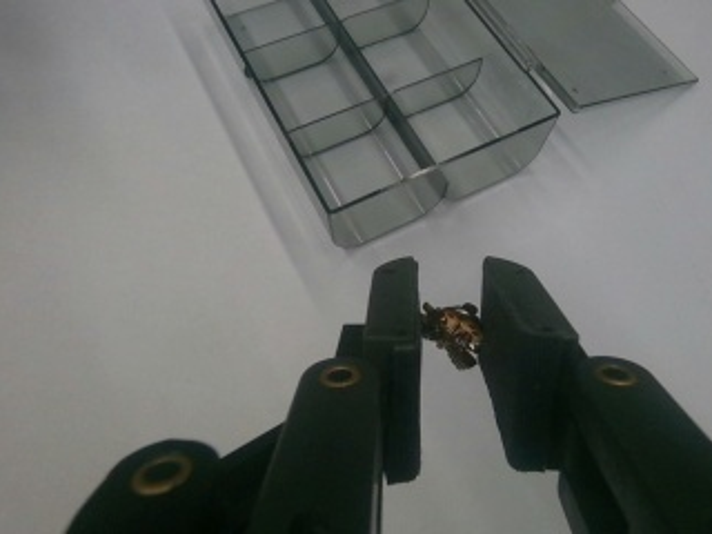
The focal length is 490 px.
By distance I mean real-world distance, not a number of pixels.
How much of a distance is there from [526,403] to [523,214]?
197 mm

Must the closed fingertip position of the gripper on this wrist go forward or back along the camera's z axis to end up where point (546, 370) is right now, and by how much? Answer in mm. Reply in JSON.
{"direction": "back", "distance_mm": 39}

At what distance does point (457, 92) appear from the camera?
10.89 inches

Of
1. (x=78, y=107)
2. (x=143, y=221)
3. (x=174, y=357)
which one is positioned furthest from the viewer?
(x=78, y=107)

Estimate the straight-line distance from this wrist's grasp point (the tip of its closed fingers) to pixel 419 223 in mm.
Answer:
146

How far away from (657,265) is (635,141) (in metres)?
0.081

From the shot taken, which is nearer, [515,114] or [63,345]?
[63,345]

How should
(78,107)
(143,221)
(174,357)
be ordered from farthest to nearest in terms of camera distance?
1. (78,107)
2. (143,221)
3. (174,357)

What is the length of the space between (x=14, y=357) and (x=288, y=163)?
0.156 metres

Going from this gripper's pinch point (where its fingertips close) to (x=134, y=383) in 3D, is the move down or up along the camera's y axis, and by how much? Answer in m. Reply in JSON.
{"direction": "down", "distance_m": 0.045}

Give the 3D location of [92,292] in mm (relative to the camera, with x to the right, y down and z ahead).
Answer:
(-125, 12, 240)

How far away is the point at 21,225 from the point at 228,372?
13.2cm

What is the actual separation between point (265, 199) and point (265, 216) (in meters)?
0.011

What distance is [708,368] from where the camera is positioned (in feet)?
0.720

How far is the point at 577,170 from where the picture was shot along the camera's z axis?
0.265 metres

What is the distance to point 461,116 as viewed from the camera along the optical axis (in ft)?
0.910

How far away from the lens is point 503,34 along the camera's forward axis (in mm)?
243

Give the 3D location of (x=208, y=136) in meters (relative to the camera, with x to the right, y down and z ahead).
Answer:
(-0.081, -0.072, 0.276)

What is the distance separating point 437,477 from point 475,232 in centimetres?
12.1

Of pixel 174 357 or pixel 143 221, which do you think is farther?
pixel 143 221

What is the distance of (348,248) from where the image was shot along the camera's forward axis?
248 millimetres

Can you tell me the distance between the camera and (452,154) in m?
0.267

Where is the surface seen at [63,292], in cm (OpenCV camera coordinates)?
(-13.8, 1.2, 24.1)

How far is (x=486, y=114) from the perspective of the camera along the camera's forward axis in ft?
0.907

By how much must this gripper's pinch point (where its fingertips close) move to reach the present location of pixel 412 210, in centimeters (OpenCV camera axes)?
(1.0, -3.4, 12.7)

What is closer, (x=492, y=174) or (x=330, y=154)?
(x=492, y=174)

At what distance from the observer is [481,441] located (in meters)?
0.210
